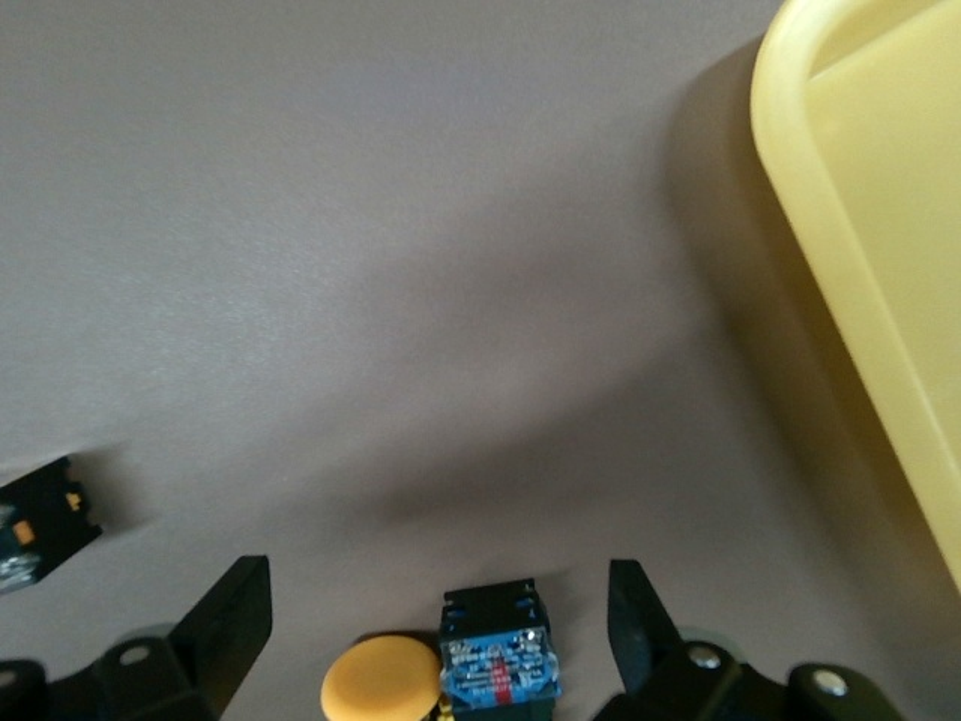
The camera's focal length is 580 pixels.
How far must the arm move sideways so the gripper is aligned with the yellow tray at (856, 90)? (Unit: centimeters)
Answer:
12.8 centimeters right
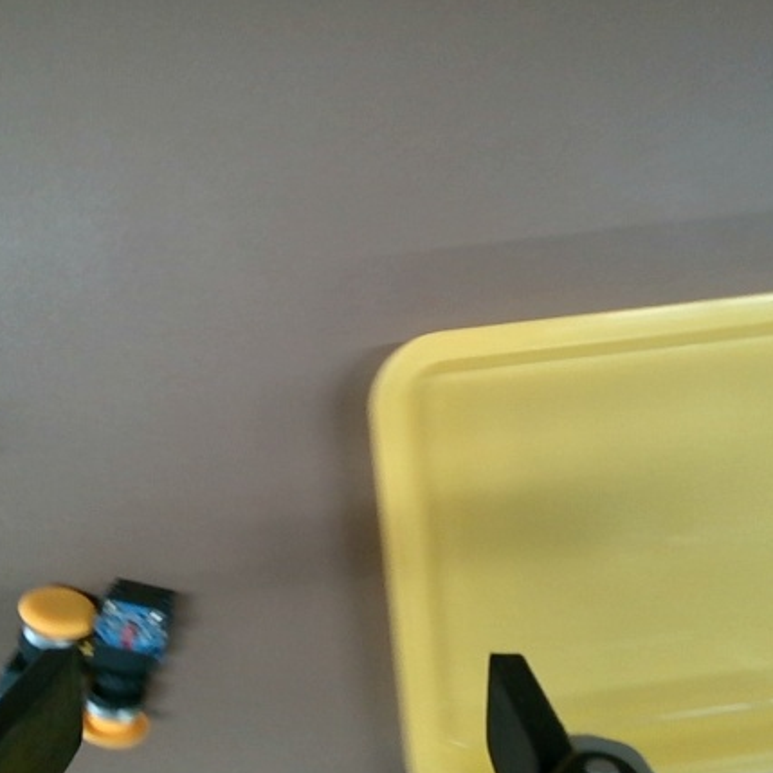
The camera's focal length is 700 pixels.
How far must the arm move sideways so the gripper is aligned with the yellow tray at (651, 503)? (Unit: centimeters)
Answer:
18.6 centimeters right
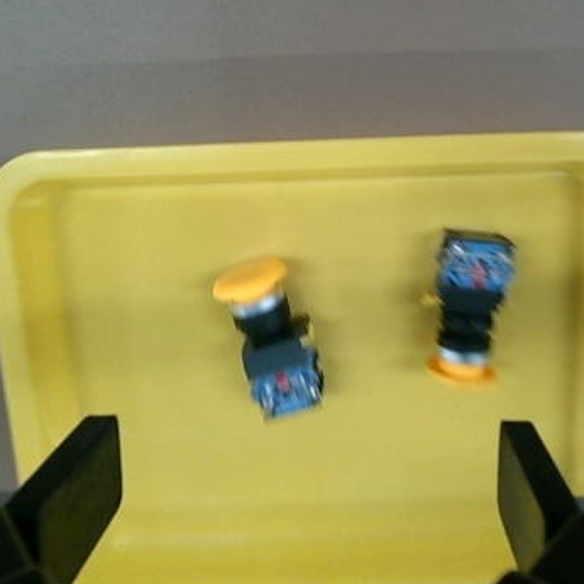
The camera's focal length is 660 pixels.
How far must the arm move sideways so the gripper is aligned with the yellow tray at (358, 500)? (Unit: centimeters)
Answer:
1.2 centimeters right
